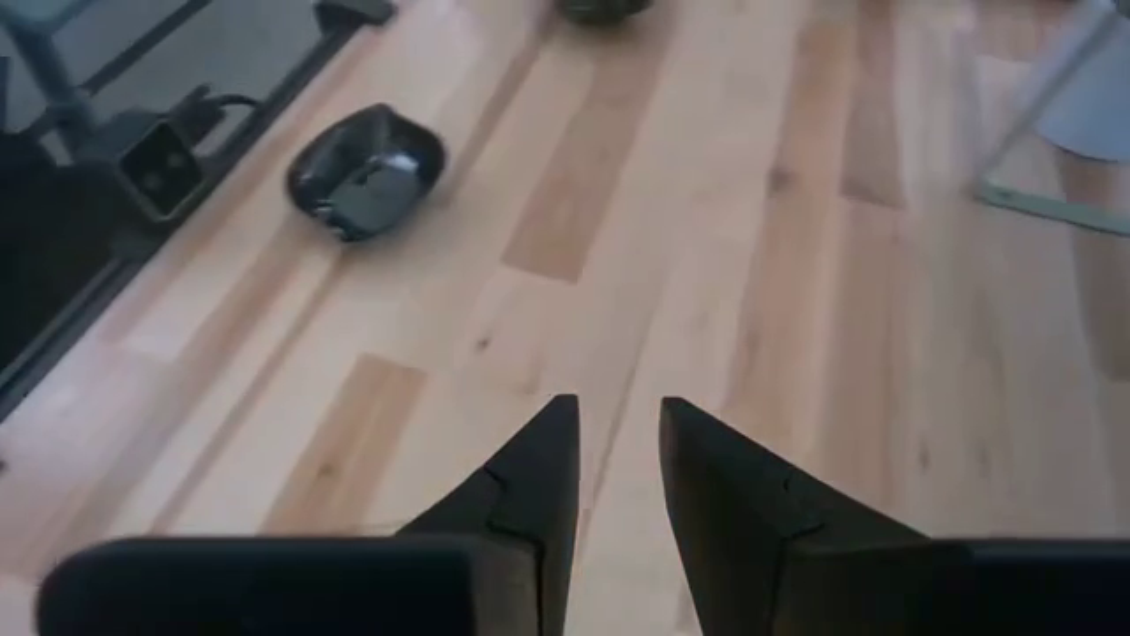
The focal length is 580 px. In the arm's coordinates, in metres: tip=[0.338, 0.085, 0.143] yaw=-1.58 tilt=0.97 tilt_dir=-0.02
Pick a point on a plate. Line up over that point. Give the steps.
Plate: pixel (364, 172)
Spot straight below the gripper: (583, 580)
Gap right in the picture ~ -0.126 m
Gap up in the picture ~ 0.212 m
Picture right, in the arm's axes = (cos(yaw), sin(yaw)) = (cos(-1.58), sin(-1.58)) = (-0.009, -1.000)
Picture up, in the arm's axes = (-sin(yaw), cos(yaw)) = (1.000, -0.009)
Move = gap right * picture right + gap up * picture up = -0.126 * (-0.009, -1.000) + 0.212 * (1.000, -0.009) = (0.213, 0.124) m
New position = tip + move = (0.338, 0.085) + (0.213, 0.124) = (0.551, 0.209) m
Distance to move = sqrt(0.213**2 + 0.124**2) = 0.246 m
Lined up already (within 0.02 m)? 0.246 >= 0.02, so no
